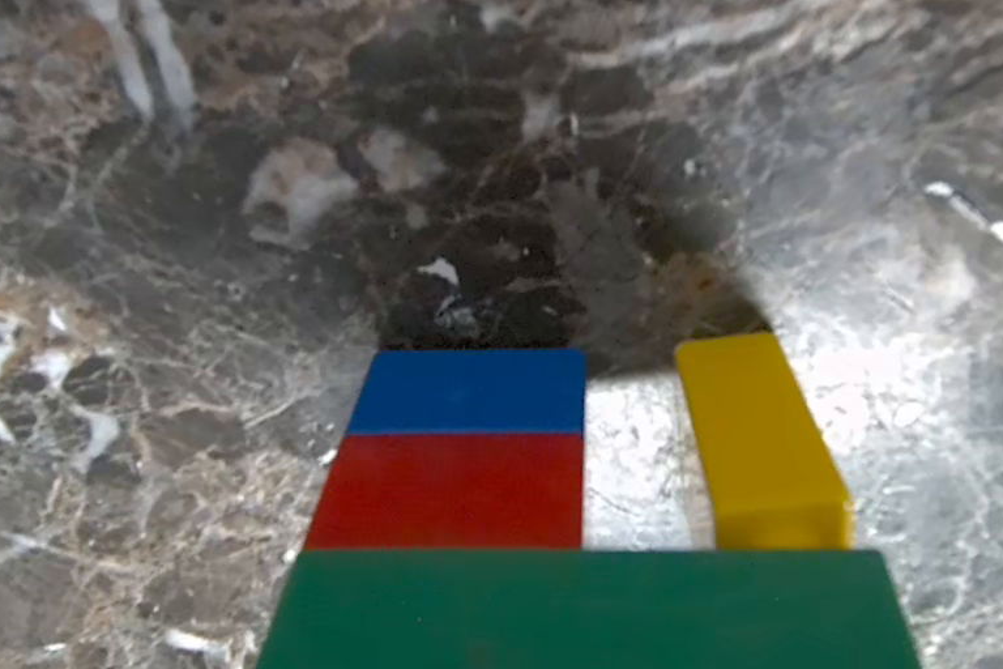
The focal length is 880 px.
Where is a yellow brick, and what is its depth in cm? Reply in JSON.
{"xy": [777, 490], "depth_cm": 10.5}
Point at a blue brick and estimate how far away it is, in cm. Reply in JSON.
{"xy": [429, 392], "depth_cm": 12.1}
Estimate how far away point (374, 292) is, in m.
0.13
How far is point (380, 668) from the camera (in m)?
0.08
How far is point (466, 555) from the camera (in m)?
0.10
